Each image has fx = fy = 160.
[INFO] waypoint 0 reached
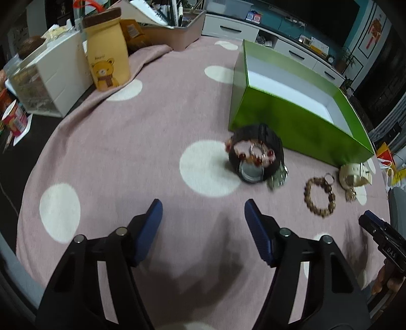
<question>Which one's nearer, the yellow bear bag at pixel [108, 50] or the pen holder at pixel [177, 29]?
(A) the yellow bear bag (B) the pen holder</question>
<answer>(A) the yellow bear bag</answer>
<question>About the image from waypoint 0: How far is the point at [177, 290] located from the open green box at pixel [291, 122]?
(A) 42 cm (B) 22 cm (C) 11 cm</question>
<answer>(B) 22 cm</answer>
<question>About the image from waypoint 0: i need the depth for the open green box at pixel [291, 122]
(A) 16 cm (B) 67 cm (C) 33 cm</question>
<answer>(A) 16 cm</answer>
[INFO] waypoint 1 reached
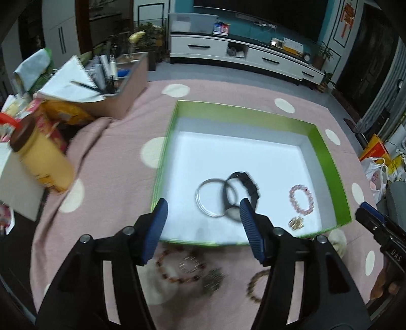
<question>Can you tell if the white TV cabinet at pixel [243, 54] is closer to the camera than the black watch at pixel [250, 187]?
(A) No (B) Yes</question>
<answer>(A) No</answer>
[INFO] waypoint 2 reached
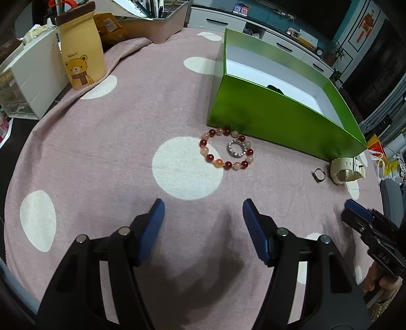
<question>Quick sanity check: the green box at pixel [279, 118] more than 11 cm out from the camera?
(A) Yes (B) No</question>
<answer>(A) Yes</answer>
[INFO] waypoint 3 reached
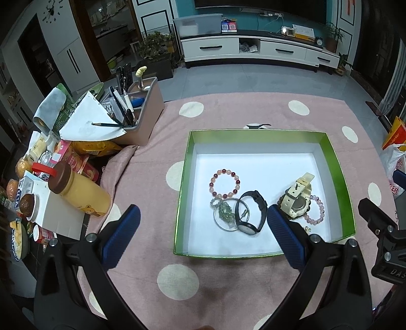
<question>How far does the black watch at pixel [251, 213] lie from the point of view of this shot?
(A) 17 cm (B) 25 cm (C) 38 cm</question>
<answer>(B) 25 cm</answer>
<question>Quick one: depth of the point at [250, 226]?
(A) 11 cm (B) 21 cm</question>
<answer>(B) 21 cm</answer>
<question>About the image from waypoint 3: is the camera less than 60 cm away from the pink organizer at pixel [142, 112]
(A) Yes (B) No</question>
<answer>(A) Yes</answer>
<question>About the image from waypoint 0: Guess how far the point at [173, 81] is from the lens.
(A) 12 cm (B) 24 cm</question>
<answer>(B) 24 cm</answer>
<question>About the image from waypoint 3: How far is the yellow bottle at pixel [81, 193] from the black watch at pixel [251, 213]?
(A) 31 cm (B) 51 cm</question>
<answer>(A) 31 cm</answer>
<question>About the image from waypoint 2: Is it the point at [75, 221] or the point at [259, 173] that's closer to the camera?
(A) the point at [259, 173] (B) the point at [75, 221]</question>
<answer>(B) the point at [75, 221]</answer>
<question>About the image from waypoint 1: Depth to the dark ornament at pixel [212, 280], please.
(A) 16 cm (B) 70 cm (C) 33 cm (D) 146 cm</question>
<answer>(A) 16 cm</answer>
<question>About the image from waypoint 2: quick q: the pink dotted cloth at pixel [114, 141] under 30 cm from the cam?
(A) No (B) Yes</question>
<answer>(B) Yes</answer>
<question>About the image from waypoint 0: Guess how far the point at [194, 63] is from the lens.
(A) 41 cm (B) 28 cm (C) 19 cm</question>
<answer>(B) 28 cm</answer>
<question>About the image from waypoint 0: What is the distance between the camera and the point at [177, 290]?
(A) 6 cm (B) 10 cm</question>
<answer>(B) 10 cm</answer>
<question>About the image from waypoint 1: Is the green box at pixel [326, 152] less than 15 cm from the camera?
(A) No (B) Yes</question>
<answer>(A) No</answer>
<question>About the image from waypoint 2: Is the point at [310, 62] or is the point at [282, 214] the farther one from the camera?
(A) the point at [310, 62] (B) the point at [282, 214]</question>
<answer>(A) the point at [310, 62]</answer>
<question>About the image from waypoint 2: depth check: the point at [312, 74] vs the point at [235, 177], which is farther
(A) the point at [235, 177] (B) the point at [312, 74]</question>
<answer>(B) the point at [312, 74]</answer>
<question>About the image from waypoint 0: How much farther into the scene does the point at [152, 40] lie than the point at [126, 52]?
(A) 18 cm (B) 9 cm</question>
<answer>(B) 9 cm</answer>
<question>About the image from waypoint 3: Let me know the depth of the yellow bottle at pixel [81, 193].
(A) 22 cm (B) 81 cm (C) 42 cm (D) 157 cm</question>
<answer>(A) 22 cm</answer>
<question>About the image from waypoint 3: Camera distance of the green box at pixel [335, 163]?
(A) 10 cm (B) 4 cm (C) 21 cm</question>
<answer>(C) 21 cm</answer>
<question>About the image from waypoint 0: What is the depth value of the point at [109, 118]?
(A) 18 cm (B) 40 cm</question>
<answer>(A) 18 cm</answer>
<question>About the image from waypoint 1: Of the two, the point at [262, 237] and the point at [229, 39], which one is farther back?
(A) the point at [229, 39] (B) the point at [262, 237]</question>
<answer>(A) the point at [229, 39]</answer>
